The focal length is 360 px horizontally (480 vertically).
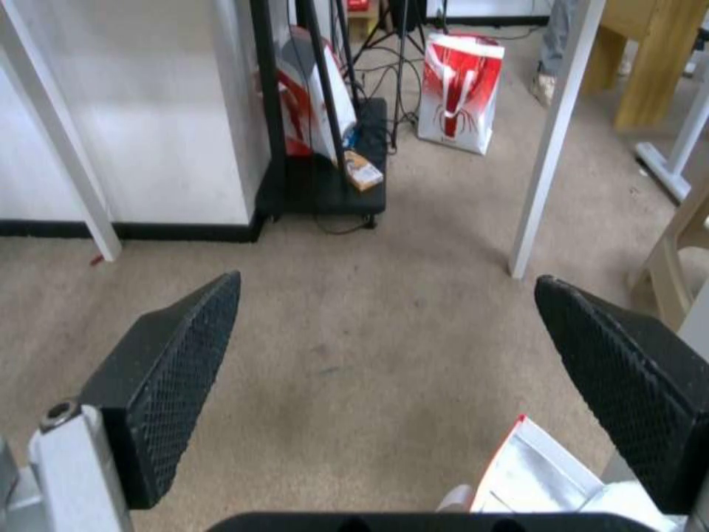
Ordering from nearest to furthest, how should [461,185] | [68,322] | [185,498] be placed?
[185,498]
[68,322]
[461,185]

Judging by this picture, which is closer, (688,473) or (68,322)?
(688,473)

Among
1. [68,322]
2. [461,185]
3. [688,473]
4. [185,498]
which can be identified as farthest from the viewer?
[461,185]

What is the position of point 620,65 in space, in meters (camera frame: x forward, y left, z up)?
(1.935, -1.443, 0.833)

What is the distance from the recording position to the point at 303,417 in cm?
76.4

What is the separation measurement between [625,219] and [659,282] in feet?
1.367

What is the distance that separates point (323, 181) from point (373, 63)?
114.8 cm

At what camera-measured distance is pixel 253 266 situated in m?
1.051

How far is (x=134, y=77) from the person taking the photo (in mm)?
885

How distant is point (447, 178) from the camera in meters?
1.348

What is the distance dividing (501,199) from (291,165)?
0.747m

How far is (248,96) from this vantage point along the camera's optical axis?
1060 millimetres

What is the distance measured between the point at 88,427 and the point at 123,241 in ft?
4.186

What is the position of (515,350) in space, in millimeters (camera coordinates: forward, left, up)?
(861, -383, -149)

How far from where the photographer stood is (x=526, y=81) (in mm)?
1968

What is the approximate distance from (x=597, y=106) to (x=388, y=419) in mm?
1736

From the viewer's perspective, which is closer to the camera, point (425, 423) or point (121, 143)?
point (425, 423)

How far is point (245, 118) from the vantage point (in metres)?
1.046

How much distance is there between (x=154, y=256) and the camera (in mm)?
1083

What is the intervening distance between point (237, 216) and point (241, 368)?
0.392 m

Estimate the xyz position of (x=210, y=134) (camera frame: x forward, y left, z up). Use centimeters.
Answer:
(95.2, 39.1, 26.9)

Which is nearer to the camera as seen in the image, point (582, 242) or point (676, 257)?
point (676, 257)

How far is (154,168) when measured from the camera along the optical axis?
101.0 centimetres
